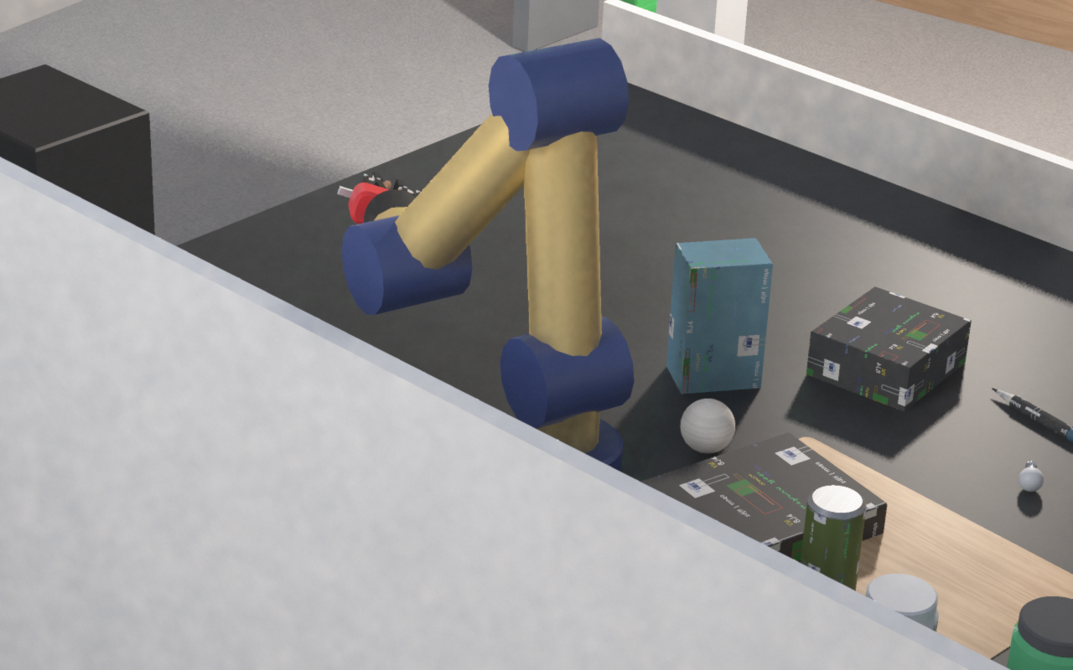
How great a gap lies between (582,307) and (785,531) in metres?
0.29

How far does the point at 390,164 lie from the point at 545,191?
815 millimetres

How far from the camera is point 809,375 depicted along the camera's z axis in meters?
2.59

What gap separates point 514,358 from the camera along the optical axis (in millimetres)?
2334

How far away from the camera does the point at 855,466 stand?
2427 mm

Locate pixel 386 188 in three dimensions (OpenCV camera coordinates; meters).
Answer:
(-0.166, -0.164, 2.615)

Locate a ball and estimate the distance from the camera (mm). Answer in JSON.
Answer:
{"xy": [707, 425], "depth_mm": 2406}

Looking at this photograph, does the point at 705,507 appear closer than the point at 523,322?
Yes

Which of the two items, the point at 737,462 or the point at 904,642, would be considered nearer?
the point at 904,642

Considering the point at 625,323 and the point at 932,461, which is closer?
the point at 932,461

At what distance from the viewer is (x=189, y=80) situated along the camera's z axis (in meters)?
5.20

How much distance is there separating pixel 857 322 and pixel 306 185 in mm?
2333

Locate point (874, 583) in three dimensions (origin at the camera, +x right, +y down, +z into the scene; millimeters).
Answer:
(295, 217, 2048)

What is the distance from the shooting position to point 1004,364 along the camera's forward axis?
263.1 cm

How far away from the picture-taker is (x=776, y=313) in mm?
2716

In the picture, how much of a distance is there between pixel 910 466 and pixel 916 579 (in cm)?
39.0

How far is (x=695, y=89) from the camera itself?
10.564ft

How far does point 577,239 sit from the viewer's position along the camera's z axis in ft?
7.43
